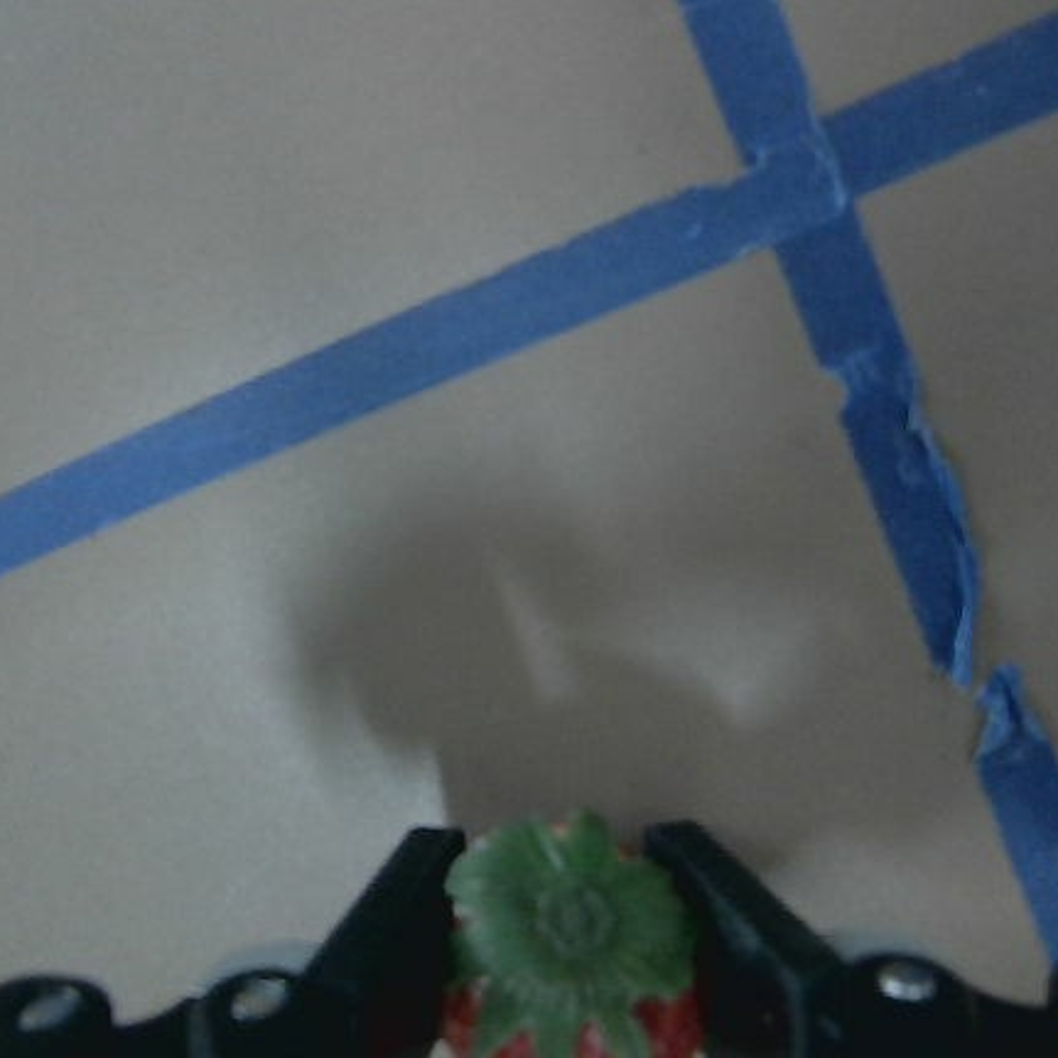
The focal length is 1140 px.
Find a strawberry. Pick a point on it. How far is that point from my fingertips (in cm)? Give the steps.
Where the fingertips would meet: at (551, 883), depth ≈ 16.0 cm
Strawberry: at (573, 941), depth ≈ 12.8 cm
Ahead = object depth - fingertip depth = 12.8 - 16.0 = -3.2 cm
Right of the fingertips ≈ 0.0 cm
Down from the fingertips ≈ -0.5 cm
Distance = √(ahead² + right² + down²) = √((-3.2)² + 0.0² + (-0.5)²) = 3.2 cm
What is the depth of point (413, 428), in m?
0.143
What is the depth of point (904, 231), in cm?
12.8
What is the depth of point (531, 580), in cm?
14.5
